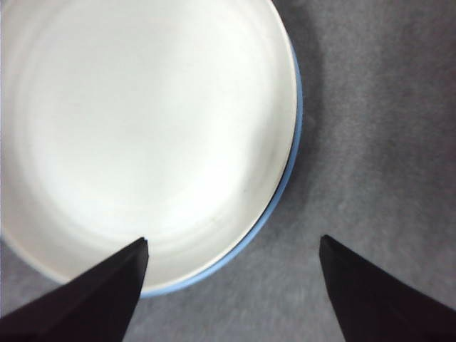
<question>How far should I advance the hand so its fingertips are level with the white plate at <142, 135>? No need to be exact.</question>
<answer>0.10 m</answer>
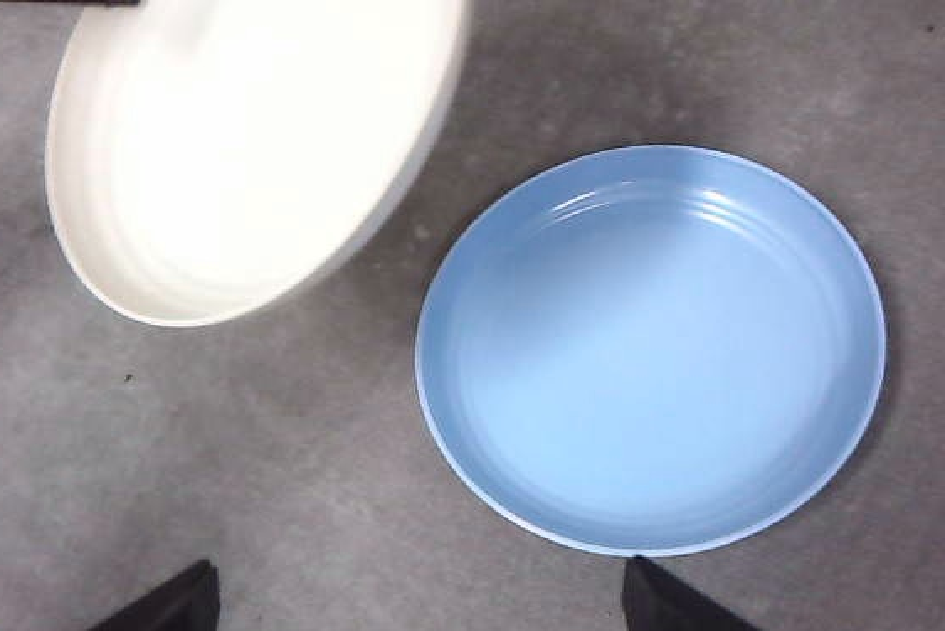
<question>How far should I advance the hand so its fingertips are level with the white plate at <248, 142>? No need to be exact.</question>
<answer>0.23 m</answer>
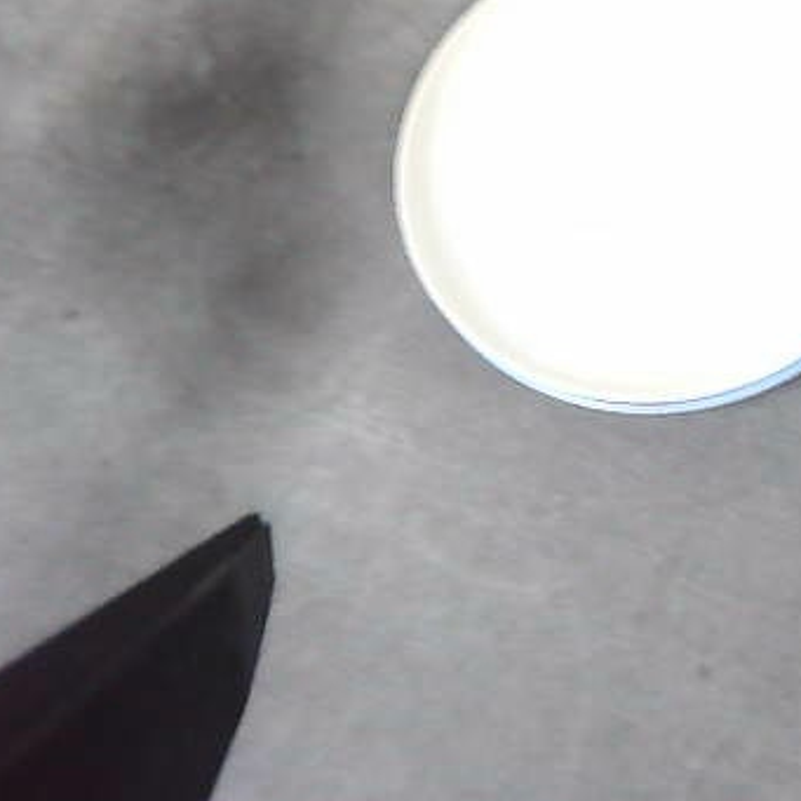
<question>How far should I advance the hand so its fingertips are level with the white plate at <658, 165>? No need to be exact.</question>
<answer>0.32 m</answer>
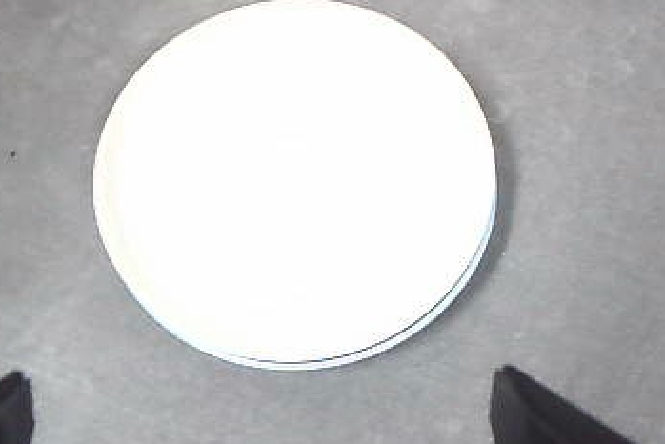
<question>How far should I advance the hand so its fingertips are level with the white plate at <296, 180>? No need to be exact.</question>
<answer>0.33 m</answer>
